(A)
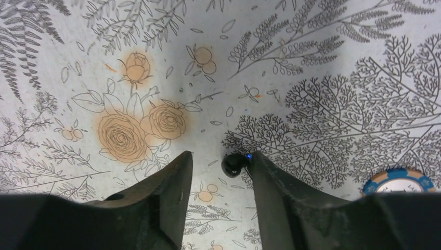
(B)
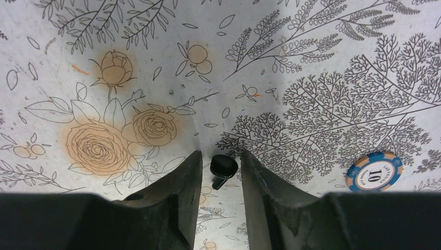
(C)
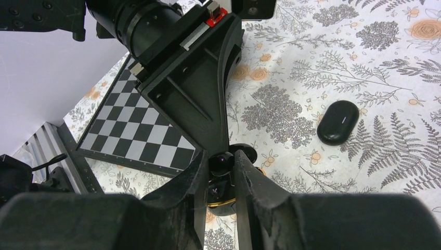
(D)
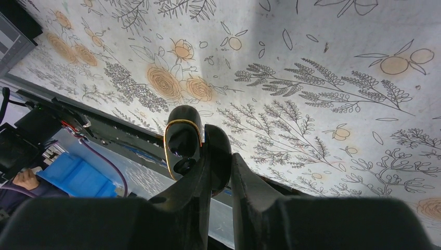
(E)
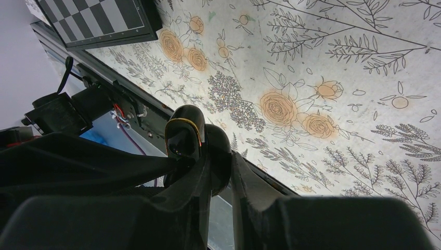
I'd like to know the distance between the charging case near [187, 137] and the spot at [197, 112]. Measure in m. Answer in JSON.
{"estimate_m": 0.021}

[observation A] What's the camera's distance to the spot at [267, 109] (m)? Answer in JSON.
{"estimate_m": 0.139}

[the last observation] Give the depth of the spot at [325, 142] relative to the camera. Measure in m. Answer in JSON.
{"estimate_m": 0.211}

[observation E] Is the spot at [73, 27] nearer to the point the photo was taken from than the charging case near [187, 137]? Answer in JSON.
{"estimate": false}

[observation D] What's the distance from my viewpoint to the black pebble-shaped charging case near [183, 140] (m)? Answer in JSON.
{"estimate_m": 0.133}

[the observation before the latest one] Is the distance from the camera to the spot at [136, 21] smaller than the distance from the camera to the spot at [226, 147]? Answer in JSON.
{"estimate": false}

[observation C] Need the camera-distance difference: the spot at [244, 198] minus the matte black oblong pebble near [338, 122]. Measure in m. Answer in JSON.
{"estimate_m": -0.212}

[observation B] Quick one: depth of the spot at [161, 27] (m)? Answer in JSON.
{"estimate_m": 0.110}

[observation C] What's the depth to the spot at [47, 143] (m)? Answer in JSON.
{"estimate_m": 0.573}

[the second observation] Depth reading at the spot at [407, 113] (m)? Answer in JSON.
{"estimate_m": 0.142}

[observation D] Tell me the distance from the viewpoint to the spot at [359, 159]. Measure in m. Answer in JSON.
{"estimate_m": 0.174}

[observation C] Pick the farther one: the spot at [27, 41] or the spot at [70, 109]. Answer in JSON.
{"estimate": "spot at [70, 109]"}

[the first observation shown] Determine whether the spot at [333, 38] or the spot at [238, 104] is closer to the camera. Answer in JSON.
{"estimate": "spot at [333, 38]"}

